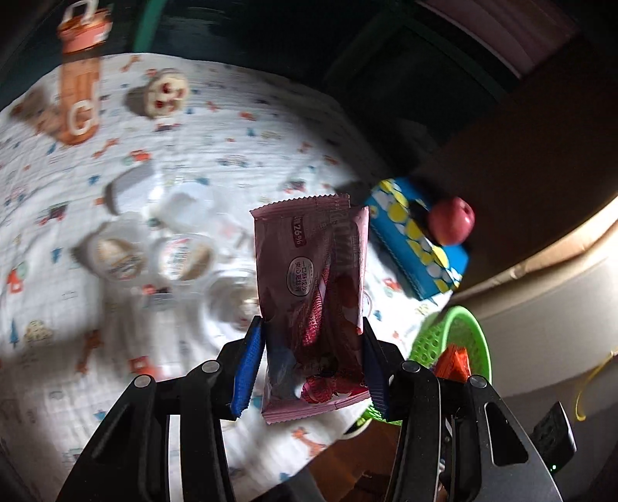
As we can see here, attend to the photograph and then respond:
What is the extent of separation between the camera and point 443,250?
374 millimetres

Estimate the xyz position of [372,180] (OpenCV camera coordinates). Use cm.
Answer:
(15.3, -19.4, 52.9)

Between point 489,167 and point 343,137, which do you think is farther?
point 343,137

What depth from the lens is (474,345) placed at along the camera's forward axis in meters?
0.431

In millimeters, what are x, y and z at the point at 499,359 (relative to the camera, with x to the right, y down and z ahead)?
(677, 342, 586)

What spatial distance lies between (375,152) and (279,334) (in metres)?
0.659

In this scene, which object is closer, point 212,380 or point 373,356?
point 212,380

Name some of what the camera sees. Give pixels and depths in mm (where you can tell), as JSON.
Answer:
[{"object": "table", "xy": [232, 173], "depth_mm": 327}, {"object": "pink wrapper", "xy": [309, 278], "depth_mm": 111}, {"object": "orange-capped bottle", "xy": [79, 77]}]

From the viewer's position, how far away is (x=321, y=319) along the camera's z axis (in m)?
0.111

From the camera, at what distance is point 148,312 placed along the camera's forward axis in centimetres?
19.5

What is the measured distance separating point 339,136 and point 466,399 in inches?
24.79

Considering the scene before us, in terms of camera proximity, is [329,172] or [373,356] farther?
[329,172]

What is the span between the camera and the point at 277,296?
11.4 centimetres

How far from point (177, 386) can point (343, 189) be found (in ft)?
1.444

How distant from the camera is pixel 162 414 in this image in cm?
6.1

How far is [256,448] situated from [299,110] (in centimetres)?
67.6

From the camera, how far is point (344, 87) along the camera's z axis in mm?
663

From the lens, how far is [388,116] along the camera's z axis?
1.967 feet
